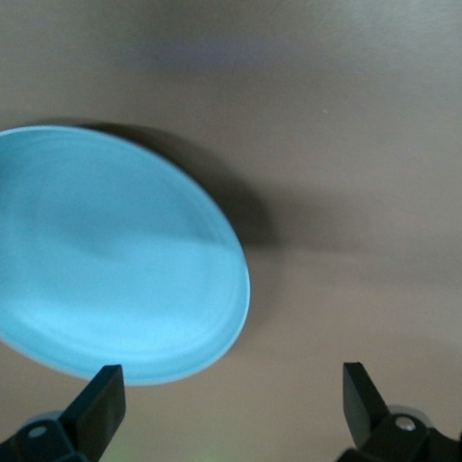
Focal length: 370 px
[request] The light blue plate at (95, 259) — left of the gripper or not?
[reply] Yes.
[request] how far in front of the tool tip is the light blue plate at (95, 259), along the approach
A rough figure will do.
[reply] 9 centimeters.
